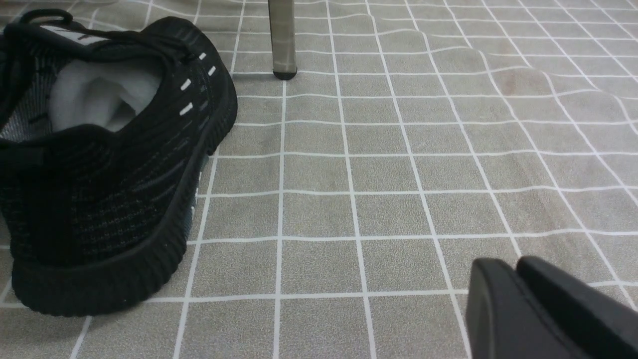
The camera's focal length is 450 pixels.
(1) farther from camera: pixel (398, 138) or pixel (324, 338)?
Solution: Pixel (398, 138).
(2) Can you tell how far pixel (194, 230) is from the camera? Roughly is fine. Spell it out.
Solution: Two hundred seventy-nine millimetres.
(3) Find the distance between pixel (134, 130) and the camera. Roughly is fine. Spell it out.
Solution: Two hundred eleven millimetres.
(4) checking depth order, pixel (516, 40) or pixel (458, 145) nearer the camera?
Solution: Pixel (458, 145).
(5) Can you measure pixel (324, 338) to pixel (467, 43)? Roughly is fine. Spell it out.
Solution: Three hundred seventy-two millimetres.
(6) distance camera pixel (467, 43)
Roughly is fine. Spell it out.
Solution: Four hundred eighty-one millimetres.
